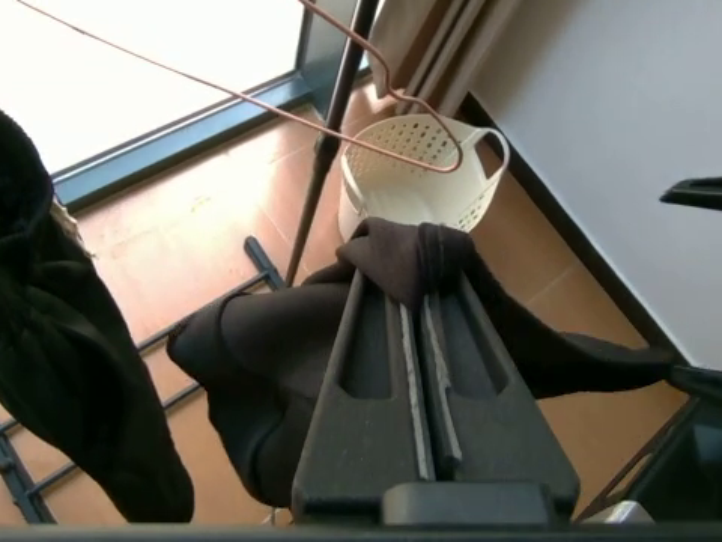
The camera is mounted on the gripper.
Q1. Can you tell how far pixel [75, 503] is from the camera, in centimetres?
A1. About 115.9 cm.

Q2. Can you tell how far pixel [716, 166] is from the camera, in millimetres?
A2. About 1202 mm.

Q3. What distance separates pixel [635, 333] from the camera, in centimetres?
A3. About 168.0 cm.

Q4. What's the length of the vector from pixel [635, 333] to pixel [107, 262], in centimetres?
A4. About 170.0 cm.

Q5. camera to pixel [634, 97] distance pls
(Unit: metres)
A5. About 1.284 m.

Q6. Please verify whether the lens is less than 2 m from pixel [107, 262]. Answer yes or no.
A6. Yes.

